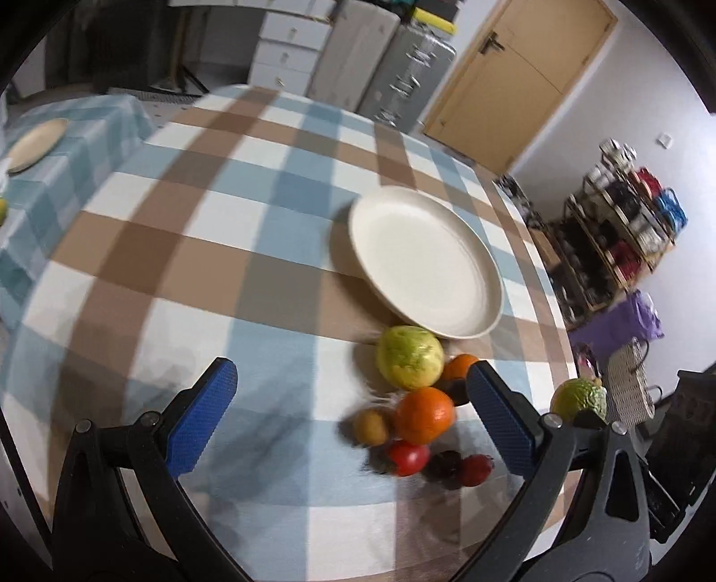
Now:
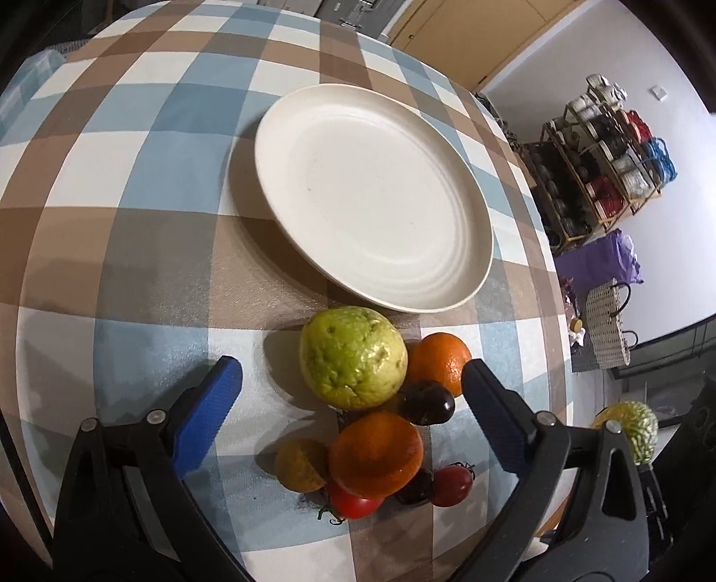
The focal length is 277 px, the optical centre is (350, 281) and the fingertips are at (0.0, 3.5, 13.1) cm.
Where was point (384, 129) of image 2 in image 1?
[427, 220]
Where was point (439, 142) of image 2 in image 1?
[464, 229]
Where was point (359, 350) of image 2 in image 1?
[416, 343]
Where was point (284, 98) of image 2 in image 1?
[365, 197]
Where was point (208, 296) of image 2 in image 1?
[316, 315]
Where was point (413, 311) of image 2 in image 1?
[447, 336]
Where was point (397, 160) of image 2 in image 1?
[436, 243]
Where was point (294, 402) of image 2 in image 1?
[370, 391]
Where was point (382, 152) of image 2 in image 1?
[426, 237]
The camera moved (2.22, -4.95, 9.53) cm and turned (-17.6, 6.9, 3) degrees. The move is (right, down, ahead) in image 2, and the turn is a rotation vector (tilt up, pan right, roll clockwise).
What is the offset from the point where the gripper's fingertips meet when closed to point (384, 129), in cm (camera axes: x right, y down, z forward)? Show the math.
In image 1: (427, 220)
Lens distortion: too large to triangulate
Estimated depth ~ 24.7 cm
Right of the camera ~ 3.4 cm
Down from the camera ~ -15.4 cm
From the fingertips = (right, down, depth) - fingertips = (3.4, -15.4, 24.7) - (0.0, 3.5, 13.1) = (3.4, -18.9, 11.6) cm
Between the fingers? no
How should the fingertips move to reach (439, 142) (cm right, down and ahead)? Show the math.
In image 1: (464, 229)
Lens distortion: too large to triangulate
Estimated depth ~ 25.9 cm
Right of the camera ~ 9.5 cm
Down from the camera ~ -15.0 cm
From the fingertips = (right, down, depth) - fingertips = (9.5, -15.0, 25.9) - (0.0, 3.5, 13.1) = (9.5, -18.5, 12.8) cm
Between the fingers? no
